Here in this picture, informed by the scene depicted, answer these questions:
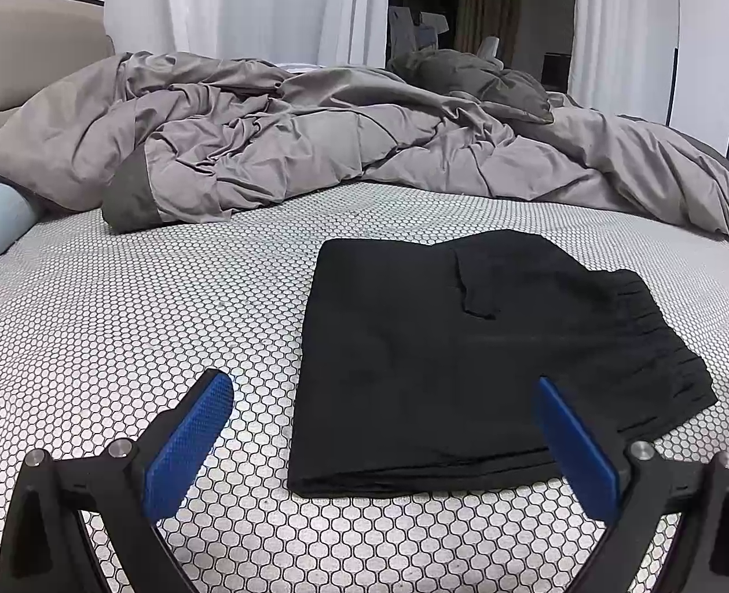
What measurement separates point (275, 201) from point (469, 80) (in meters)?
0.616

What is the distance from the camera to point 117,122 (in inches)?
23.02

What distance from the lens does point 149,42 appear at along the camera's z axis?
137.9cm

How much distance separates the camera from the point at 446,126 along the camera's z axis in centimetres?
73.5

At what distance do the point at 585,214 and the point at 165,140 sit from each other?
0.865 metres

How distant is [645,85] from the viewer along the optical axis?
1.440 metres

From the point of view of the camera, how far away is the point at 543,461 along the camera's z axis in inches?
7.32

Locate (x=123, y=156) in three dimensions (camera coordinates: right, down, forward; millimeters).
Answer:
(-503, -277, 569)

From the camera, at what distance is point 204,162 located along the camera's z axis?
0.582 m

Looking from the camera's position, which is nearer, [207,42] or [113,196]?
[113,196]

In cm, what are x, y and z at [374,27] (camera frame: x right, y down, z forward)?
(4.2, -148.7, 156.7)

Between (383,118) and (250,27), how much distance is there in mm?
1556

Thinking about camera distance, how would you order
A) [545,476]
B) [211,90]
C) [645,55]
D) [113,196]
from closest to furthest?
1. [545,476]
2. [113,196]
3. [211,90]
4. [645,55]

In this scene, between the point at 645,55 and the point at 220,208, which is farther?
the point at 645,55

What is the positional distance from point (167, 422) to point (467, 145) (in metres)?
0.788

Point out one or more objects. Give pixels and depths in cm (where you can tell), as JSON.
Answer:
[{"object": "rumpled grey duvet", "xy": [333, 149], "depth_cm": 67.7}, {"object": "honeycomb-patterned bed sheet", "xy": [131, 311]}, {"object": "black pants", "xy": [466, 357]}]

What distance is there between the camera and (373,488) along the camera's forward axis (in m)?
0.184

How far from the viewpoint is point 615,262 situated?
0.437 meters
